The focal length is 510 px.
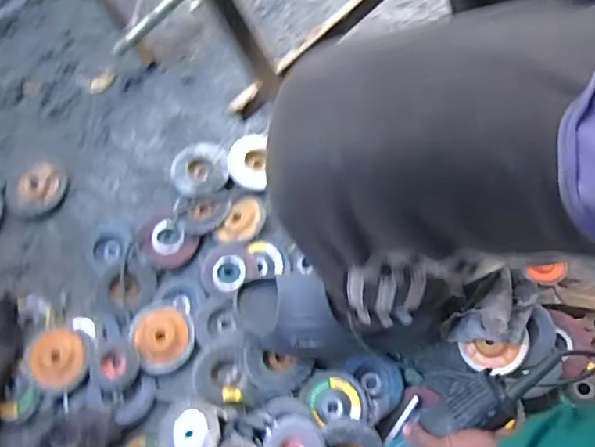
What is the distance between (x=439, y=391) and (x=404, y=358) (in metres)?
0.07

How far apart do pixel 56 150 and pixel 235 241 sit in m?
0.36

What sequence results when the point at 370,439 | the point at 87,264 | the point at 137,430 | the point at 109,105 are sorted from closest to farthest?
the point at 370,439, the point at 137,430, the point at 87,264, the point at 109,105

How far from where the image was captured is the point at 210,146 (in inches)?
34.48

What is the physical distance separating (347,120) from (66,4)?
935 mm

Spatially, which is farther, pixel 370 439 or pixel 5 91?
pixel 5 91

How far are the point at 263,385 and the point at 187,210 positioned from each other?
29.9 centimetres

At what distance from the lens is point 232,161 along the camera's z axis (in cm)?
84.8

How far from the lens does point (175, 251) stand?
820 millimetres

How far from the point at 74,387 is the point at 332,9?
2.562 ft

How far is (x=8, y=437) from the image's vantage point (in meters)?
0.74

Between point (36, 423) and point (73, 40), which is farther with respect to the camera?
point (73, 40)

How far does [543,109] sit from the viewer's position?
0.791 feet

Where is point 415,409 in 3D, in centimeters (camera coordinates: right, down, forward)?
(16.6, 26.0, 71.5)

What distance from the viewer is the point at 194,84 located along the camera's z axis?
92.5cm

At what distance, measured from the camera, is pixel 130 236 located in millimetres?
831

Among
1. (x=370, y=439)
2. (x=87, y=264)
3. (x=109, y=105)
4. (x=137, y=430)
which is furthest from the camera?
(x=109, y=105)

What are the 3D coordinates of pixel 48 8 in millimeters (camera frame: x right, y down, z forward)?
(-466, -402, 978)

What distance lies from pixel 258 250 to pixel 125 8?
0.55m

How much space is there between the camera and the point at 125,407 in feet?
2.48

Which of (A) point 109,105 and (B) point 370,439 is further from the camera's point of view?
(A) point 109,105

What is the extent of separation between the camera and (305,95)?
26.0 cm

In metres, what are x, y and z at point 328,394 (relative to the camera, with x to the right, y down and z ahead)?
(0.044, 0.240, 0.722)
